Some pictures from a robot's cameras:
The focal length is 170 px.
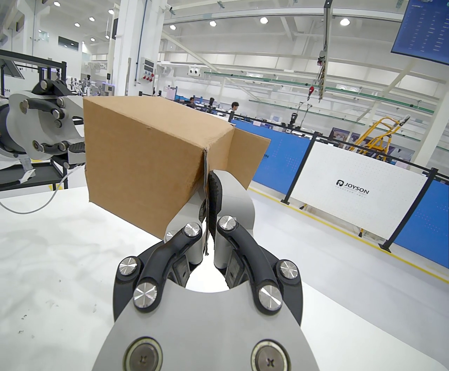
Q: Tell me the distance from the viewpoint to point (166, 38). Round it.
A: Around 4.96 m
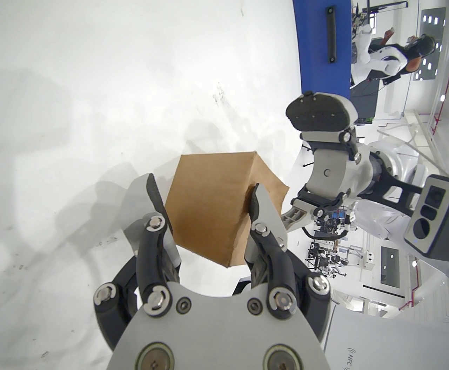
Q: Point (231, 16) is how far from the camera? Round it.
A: Around 0.20 m
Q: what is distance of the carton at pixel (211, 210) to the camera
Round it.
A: Around 0.13 m
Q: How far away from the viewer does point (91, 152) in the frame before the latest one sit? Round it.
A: Around 0.13 m
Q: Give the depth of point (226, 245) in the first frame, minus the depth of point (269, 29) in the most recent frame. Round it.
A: -0.20 m
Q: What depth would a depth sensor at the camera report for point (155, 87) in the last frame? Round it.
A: Around 0.13 m
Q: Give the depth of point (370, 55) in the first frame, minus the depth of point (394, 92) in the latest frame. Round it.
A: -0.79 m
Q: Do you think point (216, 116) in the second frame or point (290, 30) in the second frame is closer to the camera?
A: Point (216, 116) in the second frame
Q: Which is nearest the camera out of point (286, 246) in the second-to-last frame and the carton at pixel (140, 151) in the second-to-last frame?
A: The carton at pixel (140, 151) in the second-to-last frame
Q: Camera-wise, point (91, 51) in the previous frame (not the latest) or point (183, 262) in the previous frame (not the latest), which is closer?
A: Point (183, 262) in the previous frame (not the latest)
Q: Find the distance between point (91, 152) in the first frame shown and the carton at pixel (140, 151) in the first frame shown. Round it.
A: Around 0.04 m
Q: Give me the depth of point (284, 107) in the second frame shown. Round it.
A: Around 0.39 m
